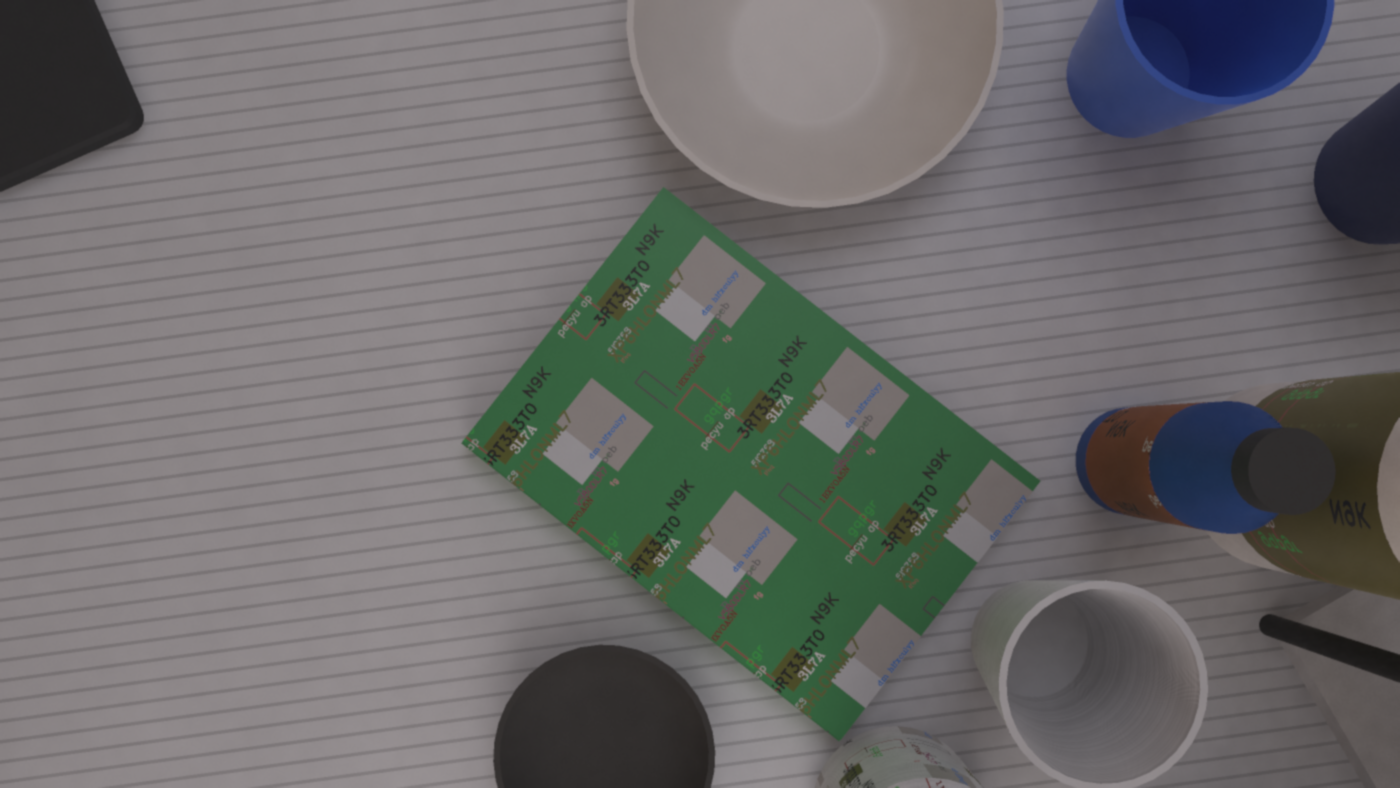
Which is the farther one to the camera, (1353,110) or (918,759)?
(1353,110)

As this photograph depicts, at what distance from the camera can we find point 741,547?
53.3 cm

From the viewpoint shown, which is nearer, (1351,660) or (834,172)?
(1351,660)

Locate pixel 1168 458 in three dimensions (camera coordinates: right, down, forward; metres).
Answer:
(0.179, 0.025, 0.444)

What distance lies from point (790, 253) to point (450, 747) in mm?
283

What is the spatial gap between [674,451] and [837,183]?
144 mm

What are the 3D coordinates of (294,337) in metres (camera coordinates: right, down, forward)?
(-0.193, -0.027, 0.553)

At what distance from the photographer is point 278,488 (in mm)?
550

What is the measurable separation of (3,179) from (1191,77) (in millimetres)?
562

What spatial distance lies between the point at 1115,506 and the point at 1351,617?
0.12 m

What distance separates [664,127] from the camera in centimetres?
51.3

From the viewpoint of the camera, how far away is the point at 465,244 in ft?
1.82

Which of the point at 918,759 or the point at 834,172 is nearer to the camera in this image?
the point at 918,759

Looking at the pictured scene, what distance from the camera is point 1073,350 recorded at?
1.814 feet

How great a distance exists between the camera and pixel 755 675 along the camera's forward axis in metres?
0.53

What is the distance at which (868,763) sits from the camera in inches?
19.52

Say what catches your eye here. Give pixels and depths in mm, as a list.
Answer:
- book [751,463]: 534 mm
- cup [1092,678]: 530 mm

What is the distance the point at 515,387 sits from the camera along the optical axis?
53.5cm
